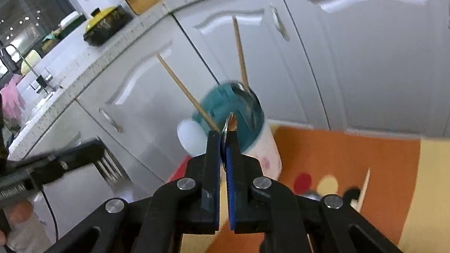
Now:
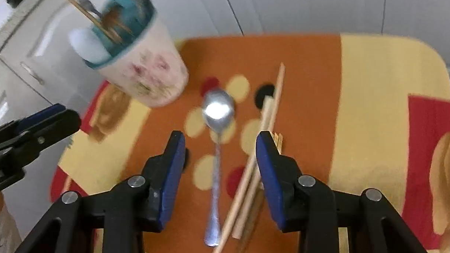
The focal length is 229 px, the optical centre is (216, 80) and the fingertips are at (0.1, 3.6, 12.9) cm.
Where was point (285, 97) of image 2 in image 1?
[367, 202]
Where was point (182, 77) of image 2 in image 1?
[278, 171]
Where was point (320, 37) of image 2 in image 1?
[402, 142]
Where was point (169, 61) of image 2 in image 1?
[270, 159]
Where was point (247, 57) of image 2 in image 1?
[337, 156]
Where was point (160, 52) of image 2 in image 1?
[265, 153]
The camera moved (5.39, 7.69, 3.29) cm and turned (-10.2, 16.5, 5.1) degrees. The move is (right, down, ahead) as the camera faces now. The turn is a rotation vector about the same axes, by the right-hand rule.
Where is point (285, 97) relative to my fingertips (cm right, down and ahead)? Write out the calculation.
Match in image 1: (367, 202)
Lens distortion: too large to triangulate
Depth ≈ 25.5 cm
Right of the camera ≈ 7.9 cm
Down from the camera ≈ 2.0 cm
Offset = (right, down, depth) - fingertips = (7.9, 2.0, 25.5) - (0.1, 3.6, 12.9) = (7.8, -1.6, 12.6) cm
If I closed now, would that point be between the fingertips? no
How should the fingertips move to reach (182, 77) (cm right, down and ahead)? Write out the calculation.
Match in image 1: (278, 171)
Lens distortion: too large to triangulate
Depth ≈ 32.8 cm
Right of the camera = (x - centre x) * depth / focal length = (182 - 216) * 32.8 / 229 = -4.9 cm
Down from the camera = (y - centre y) * depth / focal length = (77 - 80) * 32.8 / 229 = -0.4 cm
Offset = (right, down, depth) - fingertips = (-4.9, -0.4, 32.8) - (0.1, 3.6, 12.9) = (-5.0, -4.0, 19.9) cm
If I closed now, would that point be between the fingertips? no
